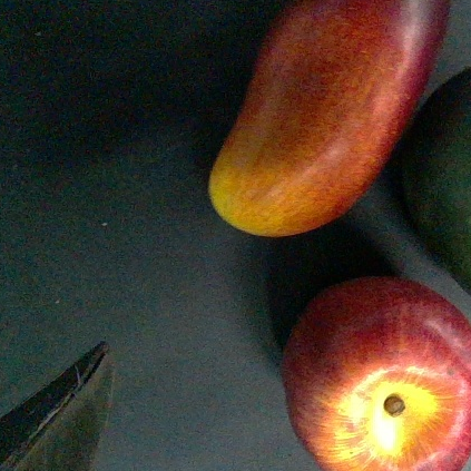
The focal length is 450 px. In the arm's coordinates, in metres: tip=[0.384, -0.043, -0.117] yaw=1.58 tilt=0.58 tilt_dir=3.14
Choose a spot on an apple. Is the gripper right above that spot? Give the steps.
Apple: pixel (382, 360)
Going straight down, the gripper lands at: (272, 324)
Offset right in the image ≈ 0.032 m
Offset up in the image ≈ -0.005 m
Image right, in the arm's axes = (cos(yaw), sin(yaw)) = (cos(1.58), sin(1.58)) = (-0.009, 1.000)
Image up, in the arm's axes = (-sin(yaw), cos(yaw)) = (-1.000, -0.009)
Move = offset right × image right + offset up × image up = 0.032 × (-0.009, 1.000) + (-0.005) × (-1.000, -0.009) = (0.005, 0.032) m
Target = tip + move = (0.384, -0.043) + (0.005, 0.032) = (0.389, -0.011) m
Length of the move = √(0.005² + 0.032²) = 0.032 m
Lined up (within 0.02 m)? 0.032 ≥ 0.02, so no
